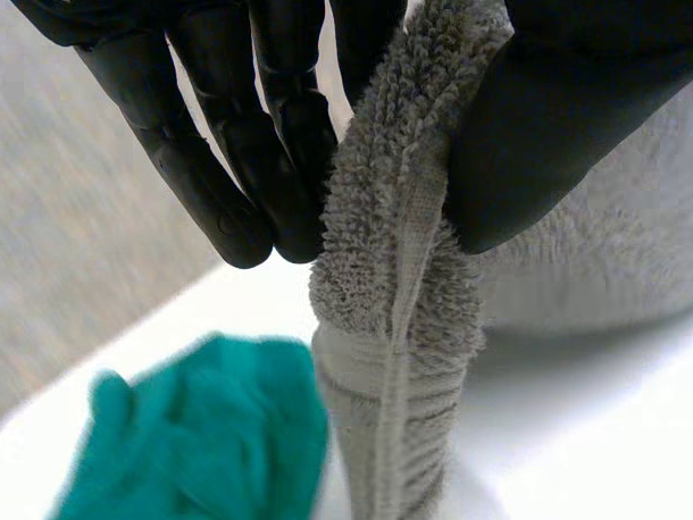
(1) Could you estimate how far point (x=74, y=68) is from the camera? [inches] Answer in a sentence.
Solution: Point (x=74, y=68) has a depth from the camera of 18.9 in.
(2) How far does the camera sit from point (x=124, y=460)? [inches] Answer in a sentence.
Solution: The camera is separated from point (x=124, y=460) by 12.4 in.
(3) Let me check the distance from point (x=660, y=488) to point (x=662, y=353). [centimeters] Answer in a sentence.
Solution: As the crow flies, point (x=660, y=488) to point (x=662, y=353) is 8.5 cm.
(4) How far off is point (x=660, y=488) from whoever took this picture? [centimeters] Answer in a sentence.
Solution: The depth of point (x=660, y=488) is 21.6 cm.
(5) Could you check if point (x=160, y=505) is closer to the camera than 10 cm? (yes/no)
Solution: no
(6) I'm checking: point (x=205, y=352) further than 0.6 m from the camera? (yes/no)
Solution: no
